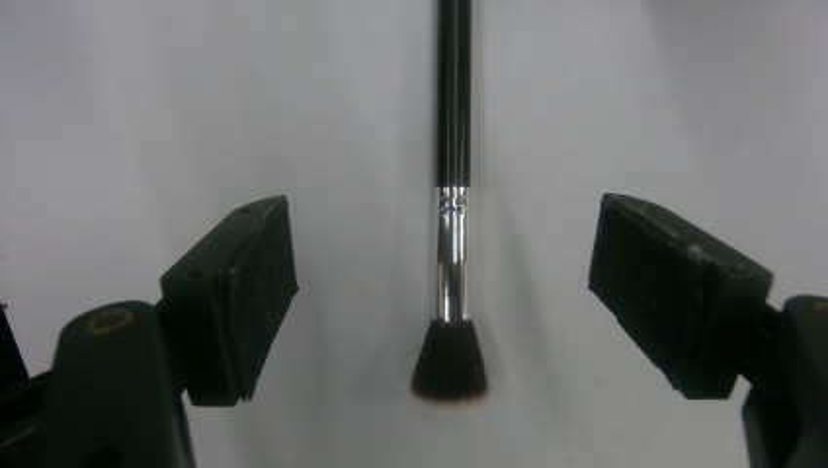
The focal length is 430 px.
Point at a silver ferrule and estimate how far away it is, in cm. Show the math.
Pixel: (452, 233)
Edge pixels: (452, 188), (452, 320)
Size in the image = 320 - 188 = 132 px
Physical size ≈ 4.7 cm
Depth = focal length · physical size / size in the image = 430 · 4.7 / 132 = 15.3 cm
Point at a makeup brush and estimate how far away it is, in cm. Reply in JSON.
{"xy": [450, 373], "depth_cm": 14.4}
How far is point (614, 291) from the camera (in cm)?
9.6
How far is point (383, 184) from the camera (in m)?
0.156
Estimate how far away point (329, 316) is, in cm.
15.9
